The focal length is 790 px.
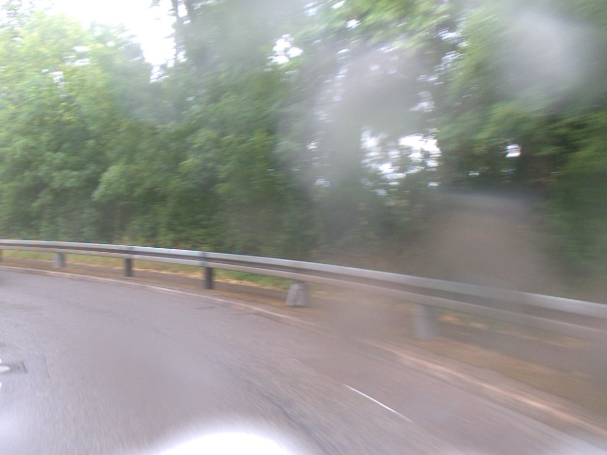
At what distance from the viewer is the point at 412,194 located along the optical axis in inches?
651

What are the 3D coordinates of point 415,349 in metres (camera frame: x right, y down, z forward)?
(1.25, 1.30, 8.81)

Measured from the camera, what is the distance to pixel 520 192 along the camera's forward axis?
42.7 ft

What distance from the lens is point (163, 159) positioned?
22982 millimetres

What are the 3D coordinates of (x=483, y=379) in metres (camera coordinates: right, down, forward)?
(1.65, 1.33, 7.27)

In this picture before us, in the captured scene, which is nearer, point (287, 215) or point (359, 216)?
point (359, 216)

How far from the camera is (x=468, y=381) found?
7.48m

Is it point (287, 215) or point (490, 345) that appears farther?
point (287, 215)

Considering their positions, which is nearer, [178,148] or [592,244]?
[592,244]

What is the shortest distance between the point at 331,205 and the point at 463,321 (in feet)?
21.6

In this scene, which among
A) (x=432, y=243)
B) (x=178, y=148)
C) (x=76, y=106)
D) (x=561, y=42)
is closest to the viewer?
(x=561, y=42)

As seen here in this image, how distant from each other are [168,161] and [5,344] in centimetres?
1082

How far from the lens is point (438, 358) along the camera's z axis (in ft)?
26.6

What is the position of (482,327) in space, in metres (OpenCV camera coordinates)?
(2.36, 1.26, 10.41)

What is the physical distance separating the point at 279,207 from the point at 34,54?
40.9 feet

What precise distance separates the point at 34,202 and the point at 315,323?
22672 mm

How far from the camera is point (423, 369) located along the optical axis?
8145 millimetres

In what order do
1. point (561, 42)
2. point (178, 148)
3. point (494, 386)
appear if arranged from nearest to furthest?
point (494, 386)
point (561, 42)
point (178, 148)

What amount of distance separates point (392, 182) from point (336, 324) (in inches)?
343

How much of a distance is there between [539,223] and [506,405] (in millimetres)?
5364

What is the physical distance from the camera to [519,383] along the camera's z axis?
23.0ft

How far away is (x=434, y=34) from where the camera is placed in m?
10.6

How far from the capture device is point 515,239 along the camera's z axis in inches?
510
